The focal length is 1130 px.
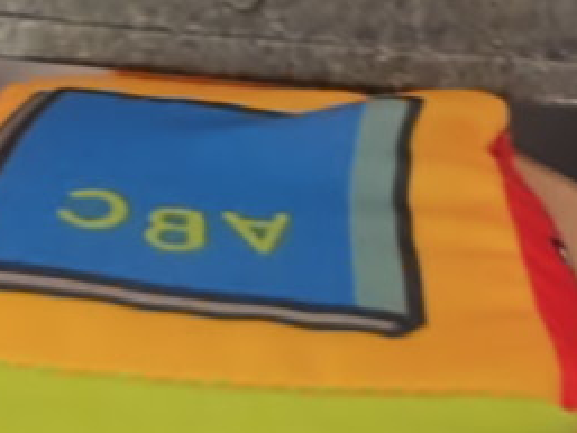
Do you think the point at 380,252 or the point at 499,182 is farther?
the point at 499,182

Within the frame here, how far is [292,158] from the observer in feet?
0.475

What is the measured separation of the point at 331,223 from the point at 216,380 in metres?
0.032

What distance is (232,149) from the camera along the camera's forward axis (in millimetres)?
144

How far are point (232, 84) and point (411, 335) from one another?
0.063 m

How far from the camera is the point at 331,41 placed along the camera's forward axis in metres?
0.167

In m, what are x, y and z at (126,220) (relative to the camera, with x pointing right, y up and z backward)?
(-0.018, 0.000, -0.127)

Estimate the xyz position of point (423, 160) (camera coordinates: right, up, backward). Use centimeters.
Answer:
(1.7, 0.7, -14.9)

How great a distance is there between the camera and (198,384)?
4.17 inches

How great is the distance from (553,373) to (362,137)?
0.049 metres

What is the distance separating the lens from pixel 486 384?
0.110 meters

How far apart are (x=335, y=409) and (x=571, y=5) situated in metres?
0.081

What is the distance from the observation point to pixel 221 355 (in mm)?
110

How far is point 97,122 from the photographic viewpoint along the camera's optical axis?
5.79 inches

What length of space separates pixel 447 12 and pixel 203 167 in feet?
0.153

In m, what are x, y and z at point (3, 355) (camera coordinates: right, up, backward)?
(-0.027, -0.013, -0.106)

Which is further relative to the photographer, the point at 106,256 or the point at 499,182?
the point at 499,182

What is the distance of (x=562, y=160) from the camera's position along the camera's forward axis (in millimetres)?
236

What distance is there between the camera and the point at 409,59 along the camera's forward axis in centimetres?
16.7
